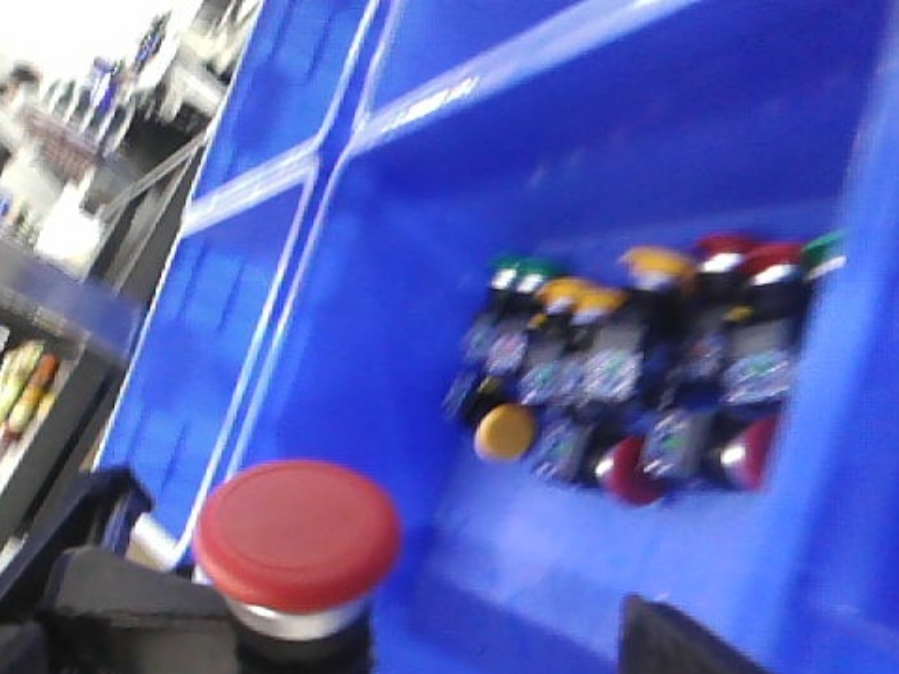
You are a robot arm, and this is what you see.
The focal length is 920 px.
Split the photo with one vertical cut so the red button @ (295, 536) and the yellow button @ (503, 436) land in different parts: is the yellow button @ (503, 436) in the left or right part?
Right

To push the yellow button @ (503, 436) toward the red button @ (295, 536), which side of the yellow button @ (503, 436) does my hand go on, left or right, from the camera's view?
Right

If both were the same real size, which would look bigger in the photo: the yellow button @ (503, 436) or the red button @ (295, 536)?
The red button

